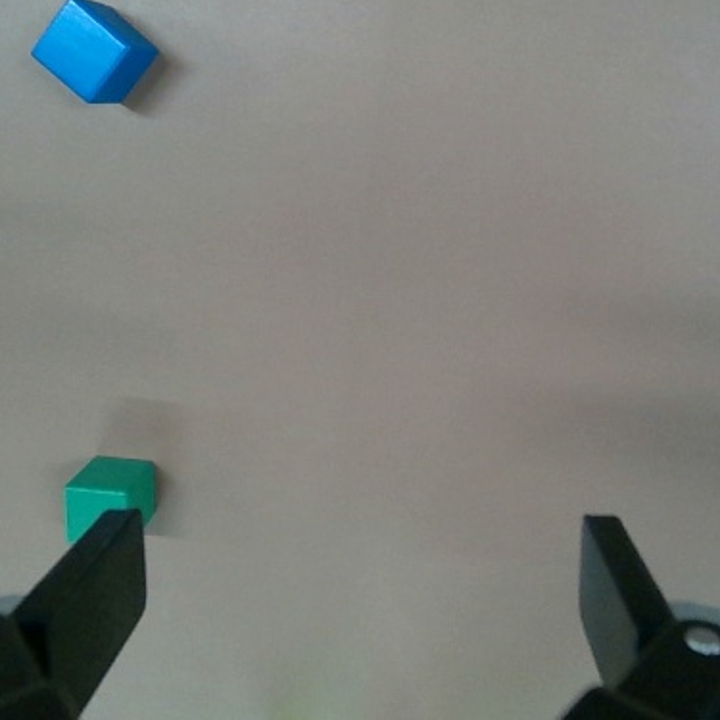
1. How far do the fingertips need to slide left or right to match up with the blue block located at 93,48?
19.7 centimetres to the left
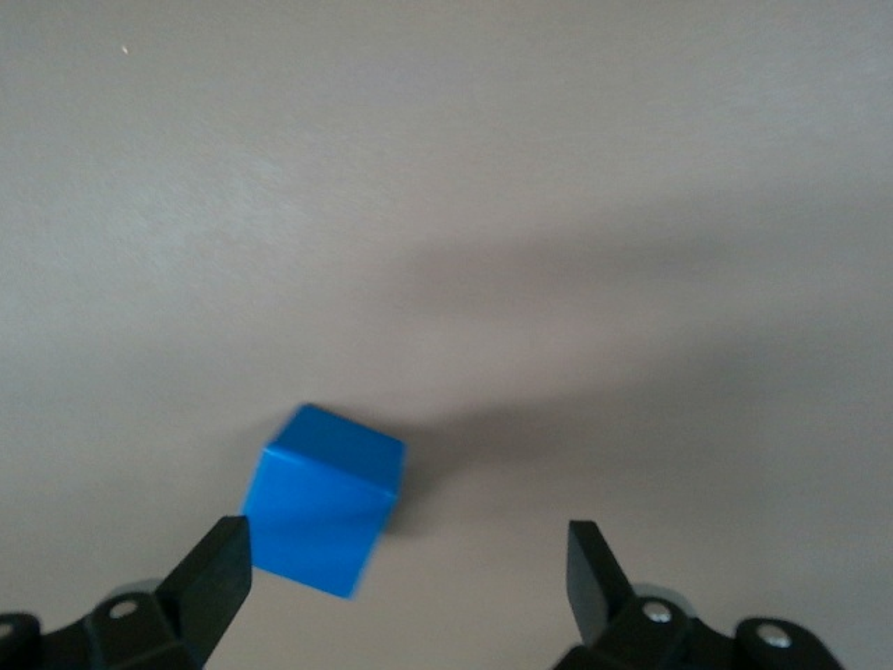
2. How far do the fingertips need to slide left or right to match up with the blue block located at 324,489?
3.4 centimetres to the left
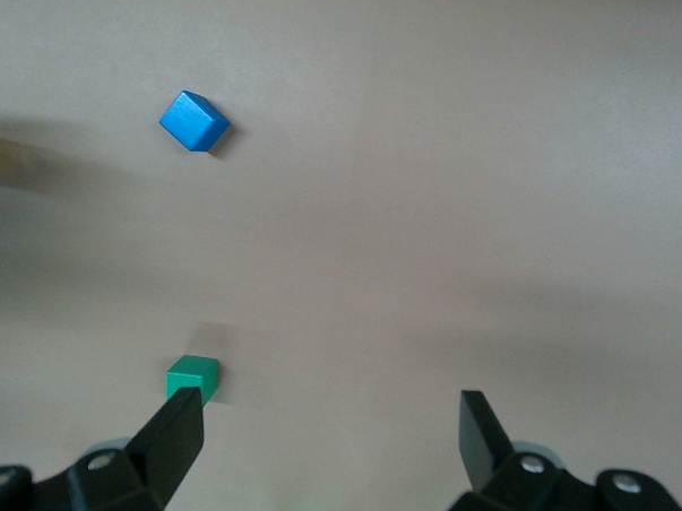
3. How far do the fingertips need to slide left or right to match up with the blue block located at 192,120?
18.2 centimetres to the left
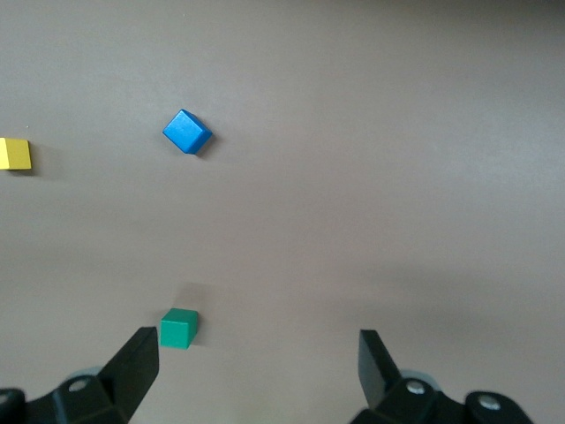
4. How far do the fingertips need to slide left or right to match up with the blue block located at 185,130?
13.9 centimetres to the left
